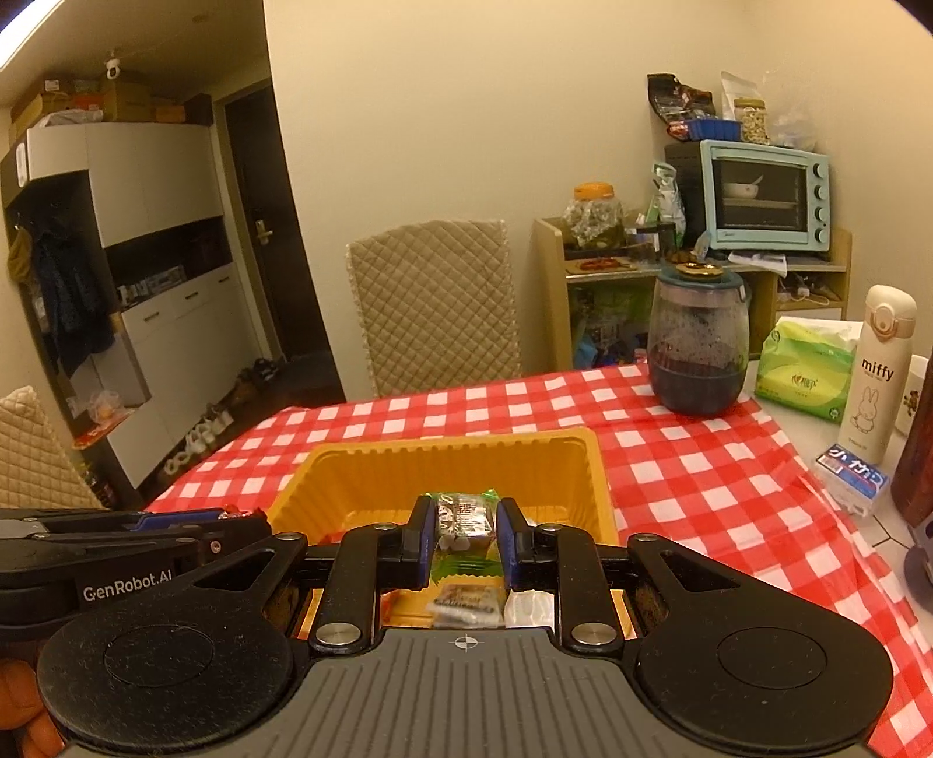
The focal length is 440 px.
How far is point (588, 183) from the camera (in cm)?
108.0
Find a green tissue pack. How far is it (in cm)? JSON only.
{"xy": [808, 368], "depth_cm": 41.7}
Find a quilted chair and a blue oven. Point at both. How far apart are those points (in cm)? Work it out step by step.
Quilted chair: at (435, 304), depth ~ 114.8 cm
Blue oven: at (764, 196), depth ~ 89.4 cm
Offset in the image plane ~ 95.7 cm
Depth offset = 114.8 - 89.4 = 25.4 cm
Straight-line distance = sqrt(offset in the image plane**2 + depth offset**2) = sqrt(95.7**2 + 25.4**2) = 99.0 cm
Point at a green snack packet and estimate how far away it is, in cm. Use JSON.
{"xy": [465, 519], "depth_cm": 13.1}
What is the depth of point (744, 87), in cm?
88.8
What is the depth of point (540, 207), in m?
1.22
